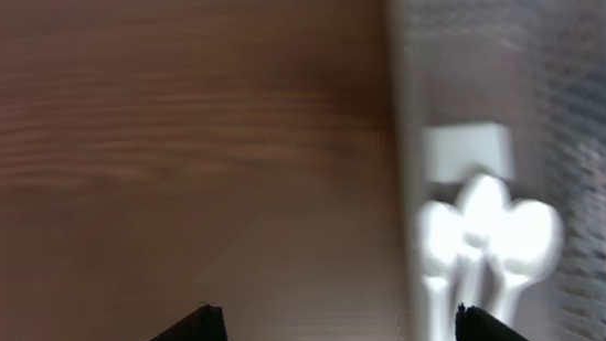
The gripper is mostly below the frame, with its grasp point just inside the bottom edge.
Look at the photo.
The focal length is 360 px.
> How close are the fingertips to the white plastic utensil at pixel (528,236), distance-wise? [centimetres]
About 23.5 cm
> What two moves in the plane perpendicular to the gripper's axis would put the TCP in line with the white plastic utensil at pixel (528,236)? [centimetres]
Right by 14.9 cm and down by 7.5 cm
